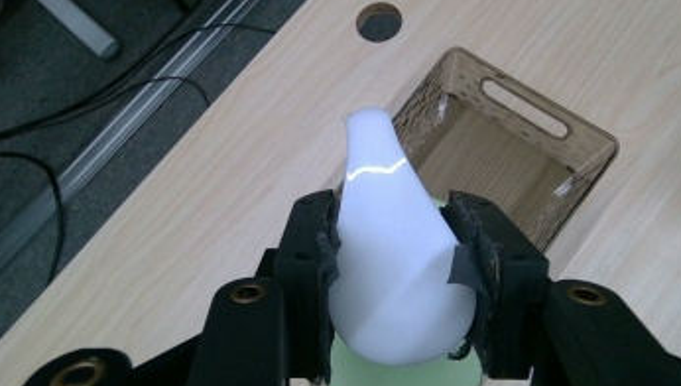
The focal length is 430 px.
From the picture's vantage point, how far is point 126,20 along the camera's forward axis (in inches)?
51.38

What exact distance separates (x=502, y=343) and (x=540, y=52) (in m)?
0.418

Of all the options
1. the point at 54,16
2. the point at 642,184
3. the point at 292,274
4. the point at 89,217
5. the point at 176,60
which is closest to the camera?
the point at 292,274

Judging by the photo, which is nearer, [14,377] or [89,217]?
[14,377]

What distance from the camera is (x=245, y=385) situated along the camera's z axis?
5.1 centimetres

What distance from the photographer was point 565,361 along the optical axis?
6.0 cm

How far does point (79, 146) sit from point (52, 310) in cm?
93.0

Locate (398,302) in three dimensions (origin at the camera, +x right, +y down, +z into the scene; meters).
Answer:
(0.012, 0.023, 0.090)

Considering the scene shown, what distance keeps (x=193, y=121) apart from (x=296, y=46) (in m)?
0.801

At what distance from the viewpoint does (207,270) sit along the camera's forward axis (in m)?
0.421

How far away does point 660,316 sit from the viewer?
1.132 feet

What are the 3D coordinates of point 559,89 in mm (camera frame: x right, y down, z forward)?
(213, -100, 409)

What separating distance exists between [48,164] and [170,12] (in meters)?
0.556

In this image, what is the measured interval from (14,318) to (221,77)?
83.3 cm

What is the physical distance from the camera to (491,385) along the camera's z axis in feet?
1.157

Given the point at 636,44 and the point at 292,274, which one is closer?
the point at 292,274

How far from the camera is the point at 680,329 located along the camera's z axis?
34.0 centimetres

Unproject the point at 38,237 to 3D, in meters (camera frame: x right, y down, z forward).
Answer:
(-0.813, 0.120, 1.168)

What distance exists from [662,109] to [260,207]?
393 millimetres

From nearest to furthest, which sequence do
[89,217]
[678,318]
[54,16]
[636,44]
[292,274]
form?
[292,274], [678,318], [636,44], [89,217], [54,16]

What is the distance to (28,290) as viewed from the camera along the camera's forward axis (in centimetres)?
113.7

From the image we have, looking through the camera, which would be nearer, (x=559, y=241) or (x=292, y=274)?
(x=292, y=274)

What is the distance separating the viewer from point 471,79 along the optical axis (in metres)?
0.380
